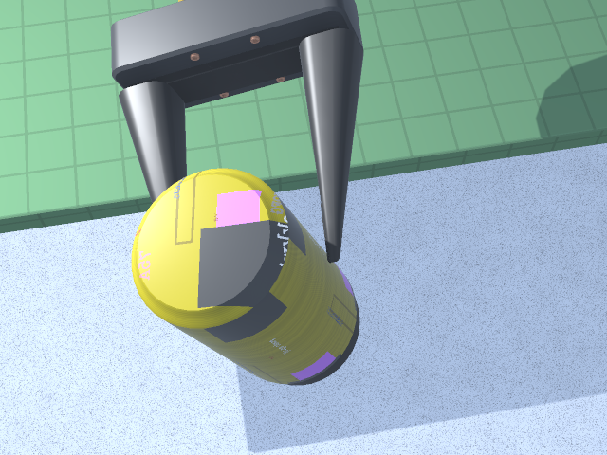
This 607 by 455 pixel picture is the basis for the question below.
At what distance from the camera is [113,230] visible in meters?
1.644

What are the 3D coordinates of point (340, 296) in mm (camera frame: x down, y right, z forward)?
(34, 18, 441)

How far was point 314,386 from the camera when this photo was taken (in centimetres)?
150.3

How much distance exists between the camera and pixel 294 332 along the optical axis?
1.336 ft

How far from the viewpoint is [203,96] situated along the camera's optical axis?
50.2 centimetres

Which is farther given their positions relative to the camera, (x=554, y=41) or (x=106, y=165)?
(x=554, y=41)

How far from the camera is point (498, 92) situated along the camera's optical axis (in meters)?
0.900

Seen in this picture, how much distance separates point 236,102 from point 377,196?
806 mm

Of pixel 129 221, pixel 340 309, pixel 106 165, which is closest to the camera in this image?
pixel 340 309

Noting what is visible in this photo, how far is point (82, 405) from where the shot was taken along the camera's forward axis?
1491 mm

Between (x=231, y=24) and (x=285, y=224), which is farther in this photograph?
(x=231, y=24)

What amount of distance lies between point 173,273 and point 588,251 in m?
1.362

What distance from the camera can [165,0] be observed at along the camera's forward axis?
0.959m

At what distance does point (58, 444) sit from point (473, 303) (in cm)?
73.3

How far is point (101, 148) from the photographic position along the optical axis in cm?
87.2

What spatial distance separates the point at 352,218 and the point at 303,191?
10.7 cm

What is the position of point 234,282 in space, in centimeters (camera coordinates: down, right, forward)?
(2.2, -2.8, 36.7)

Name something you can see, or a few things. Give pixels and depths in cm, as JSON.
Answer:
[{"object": "jar", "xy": [245, 278], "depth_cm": 36.6}]
